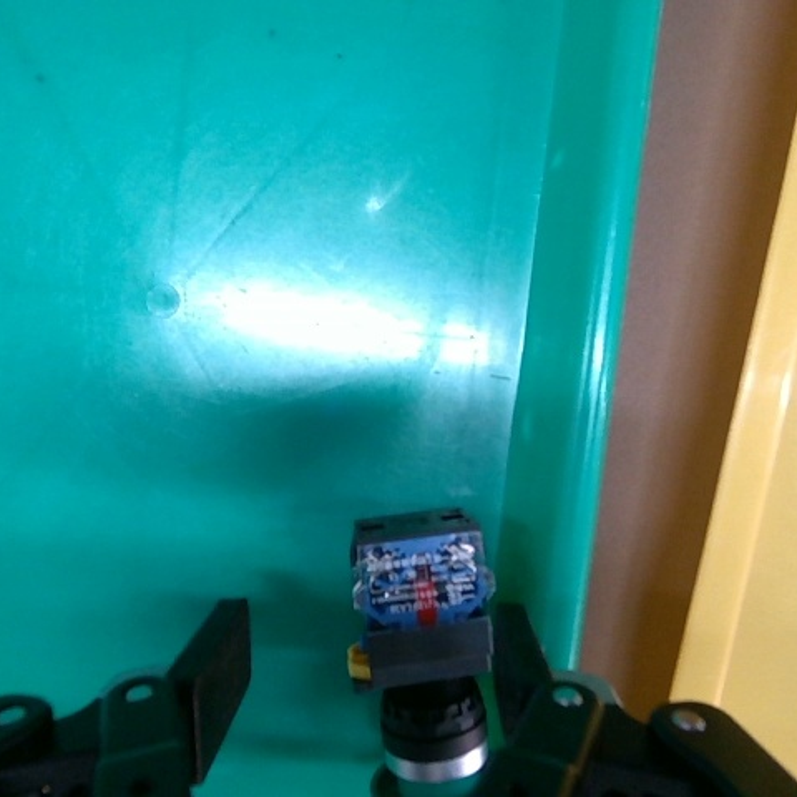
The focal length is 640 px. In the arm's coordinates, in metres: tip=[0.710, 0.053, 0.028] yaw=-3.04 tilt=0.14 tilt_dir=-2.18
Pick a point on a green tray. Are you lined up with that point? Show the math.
Green tray: pixel (249, 274)
Going straight down, the gripper lands at: (375, 635)
Gap right in the picture ≈ -0.033 m
Gap up in the picture ≈ 0.098 m
Picture right, in the arm's axes = (cos(yaw), sin(yaw)) = (cos(-3.04), sin(-3.04)) = (-0.995, -0.101)
Picture up, in the arm's axes = (-sin(yaw), cos(yaw)) = (0.101, -0.995)
Move = gap right × picture right + gap up × picture up = -0.033 × (-0.995, -0.101) + 0.098 × (0.101, -0.995) = (0.043, -0.094) m
Goal = tip + move = (0.710, 0.053) + (0.043, -0.094) = (0.753, -0.041) m
Distance to move = √(0.043² + (-0.094)²) = 0.103 m
Lined up (within 0.02 m)? 0.103 ≥ 0.02, so no
